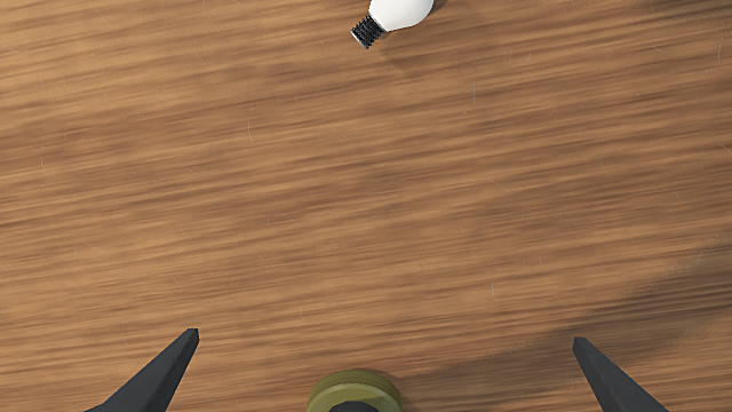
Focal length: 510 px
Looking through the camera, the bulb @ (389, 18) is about 12.0 inches away.
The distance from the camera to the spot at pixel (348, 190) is 15.1 inches.
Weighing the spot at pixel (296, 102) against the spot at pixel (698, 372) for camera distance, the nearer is the spot at pixel (296, 102).
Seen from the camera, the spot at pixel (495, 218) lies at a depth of 15.4 inches.
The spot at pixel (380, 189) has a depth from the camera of 15.1 inches.
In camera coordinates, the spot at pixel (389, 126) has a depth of 14.3 inches.
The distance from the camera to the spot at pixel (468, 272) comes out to 16.2 inches.
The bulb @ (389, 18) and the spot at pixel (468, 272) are 8.2 inches apart.
